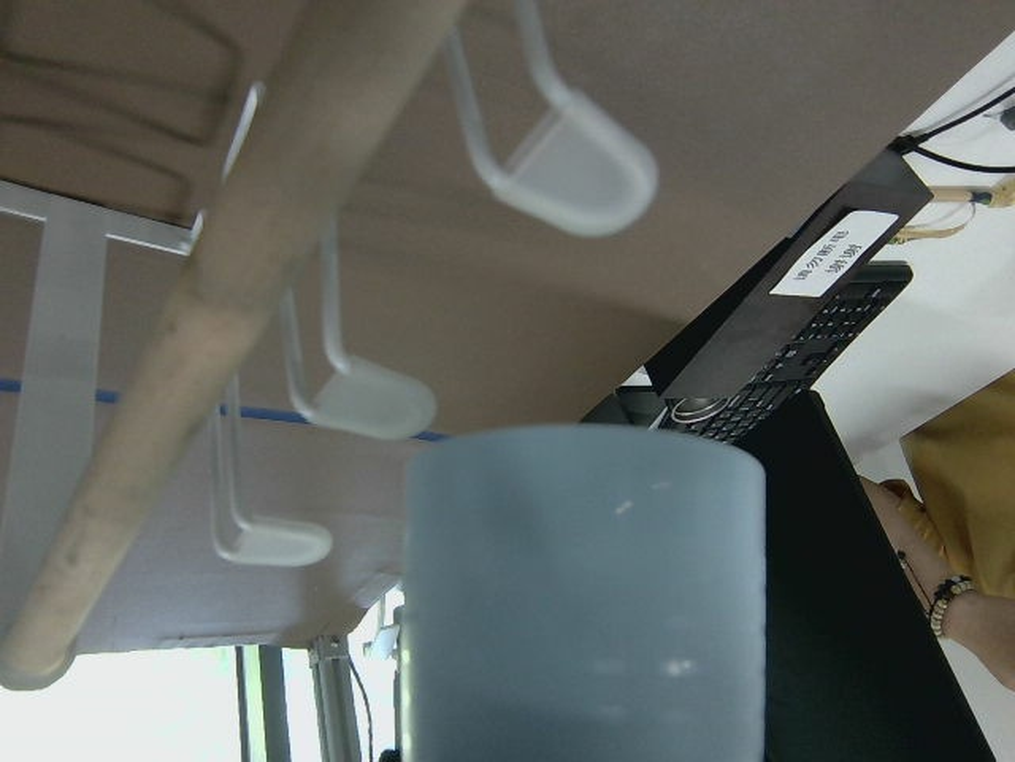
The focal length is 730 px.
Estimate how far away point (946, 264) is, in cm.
67.0
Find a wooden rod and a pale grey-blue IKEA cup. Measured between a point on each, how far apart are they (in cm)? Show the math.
Wooden rod: pixel (357, 56), depth ≈ 7.4 cm
Pale grey-blue IKEA cup: pixel (582, 623), depth ≈ 9.5 cm
Offset in the image plane ≈ 6.9 cm
Depth offset = 9.5 − 7.4 = 2.1 cm
Distance = √(offset in the image plane² + depth offset²) = √(6.9² + 2.1²) = 7.2 cm
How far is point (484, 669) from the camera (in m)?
0.10
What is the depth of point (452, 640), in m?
0.10
